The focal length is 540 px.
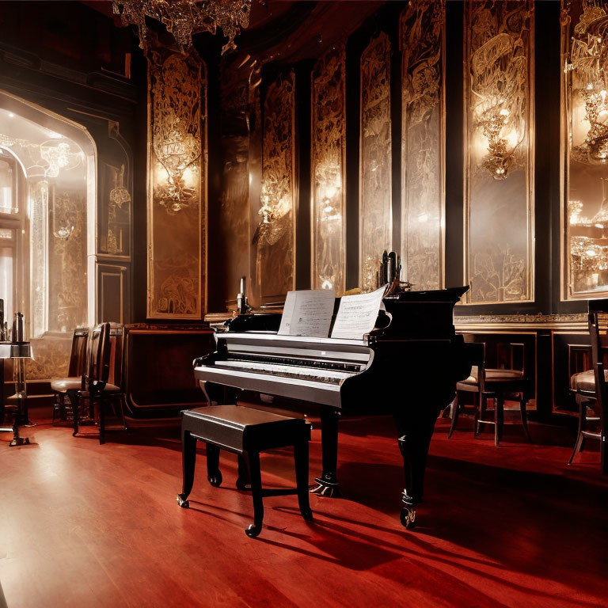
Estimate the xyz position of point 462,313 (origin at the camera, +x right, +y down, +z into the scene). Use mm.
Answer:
(1677, 96, 5750)

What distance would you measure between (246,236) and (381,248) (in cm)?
222

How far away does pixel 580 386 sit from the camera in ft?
12.8

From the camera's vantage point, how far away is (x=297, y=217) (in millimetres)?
7594

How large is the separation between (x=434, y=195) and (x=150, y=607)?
5045mm

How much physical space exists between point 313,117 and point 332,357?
535cm

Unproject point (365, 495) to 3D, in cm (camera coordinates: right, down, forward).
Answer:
(37, 114, 324)

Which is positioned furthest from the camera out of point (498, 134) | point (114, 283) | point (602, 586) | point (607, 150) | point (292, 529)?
point (114, 283)

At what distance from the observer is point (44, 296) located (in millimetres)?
7816

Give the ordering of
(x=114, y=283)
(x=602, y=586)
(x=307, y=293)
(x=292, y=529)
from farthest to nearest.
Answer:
(x=114, y=283), (x=307, y=293), (x=292, y=529), (x=602, y=586)

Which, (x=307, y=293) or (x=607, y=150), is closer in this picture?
(x=307, y=293)

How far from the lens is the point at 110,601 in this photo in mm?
1968

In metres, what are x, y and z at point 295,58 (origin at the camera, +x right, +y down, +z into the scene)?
(-0.11, -3.36, 7.44)

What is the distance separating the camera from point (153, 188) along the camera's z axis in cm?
681

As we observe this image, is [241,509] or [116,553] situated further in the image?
[241,509]

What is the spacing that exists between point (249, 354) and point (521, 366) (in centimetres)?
289

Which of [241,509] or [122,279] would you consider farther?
[122,279]

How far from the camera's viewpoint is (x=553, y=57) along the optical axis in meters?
4.98

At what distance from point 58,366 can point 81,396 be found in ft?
9.03

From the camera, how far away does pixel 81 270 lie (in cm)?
803

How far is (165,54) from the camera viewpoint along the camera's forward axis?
22.8 feet

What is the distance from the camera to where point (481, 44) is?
559 cm

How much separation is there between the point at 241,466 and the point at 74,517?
990 millimetres
